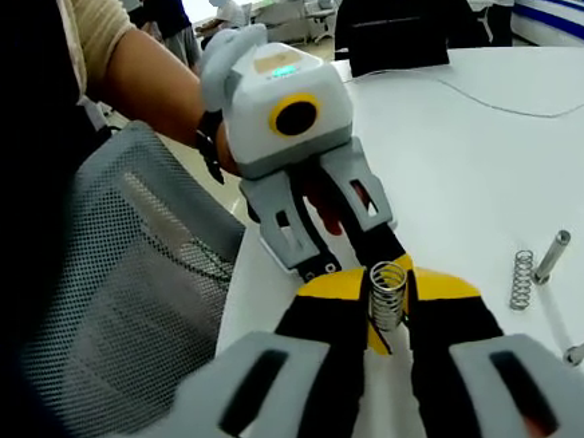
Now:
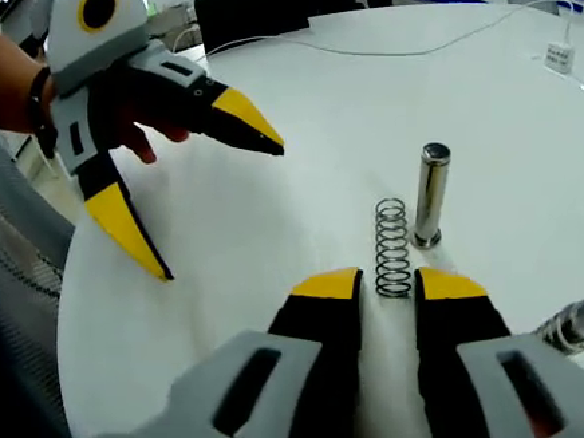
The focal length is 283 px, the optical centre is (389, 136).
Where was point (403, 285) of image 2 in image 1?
[522, 304]
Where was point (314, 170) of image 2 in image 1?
[472, 218]
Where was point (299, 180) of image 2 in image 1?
[462, 224]
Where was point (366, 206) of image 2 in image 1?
[506, 251]
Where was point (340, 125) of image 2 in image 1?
[489, 182]
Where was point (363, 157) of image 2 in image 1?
[506, 213]
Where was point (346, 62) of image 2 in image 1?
[488, 116]
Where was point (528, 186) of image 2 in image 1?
out of view
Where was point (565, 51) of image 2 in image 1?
out of view
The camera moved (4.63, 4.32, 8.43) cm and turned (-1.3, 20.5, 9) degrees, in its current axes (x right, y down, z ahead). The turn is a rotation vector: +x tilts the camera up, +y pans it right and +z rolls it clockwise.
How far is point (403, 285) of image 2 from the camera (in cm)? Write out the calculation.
Same point in image 1: (522, 304)
Lens distortion: too large to triangulate
Estimated depth ≈ 11.6 cm
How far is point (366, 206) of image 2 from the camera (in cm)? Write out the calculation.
Same point in image 1: (506, 251)
Lens distortion: too large to triangulate
Estimated depth ≈ 15.8 cm
